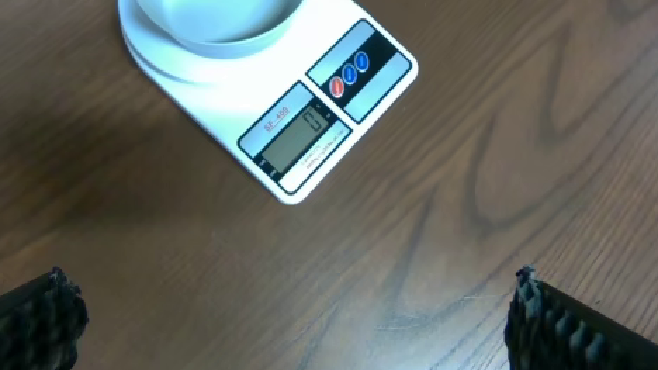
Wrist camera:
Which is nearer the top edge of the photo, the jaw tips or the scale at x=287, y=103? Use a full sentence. The scale at x=287, y=103 is nearer the top of the photo than the jaw tips.
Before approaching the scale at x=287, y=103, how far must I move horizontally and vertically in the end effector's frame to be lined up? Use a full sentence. The alignment correction needed for the scale at x=287, y=103 in the gripper's frame is 0.3in to the left and 1.9in down.
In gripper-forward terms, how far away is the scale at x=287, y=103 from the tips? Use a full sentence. Ignoring sideways offset, the scale at x=287, y=103 is ahead of the fingertips along the gripper's pointing direction by 9.6in.
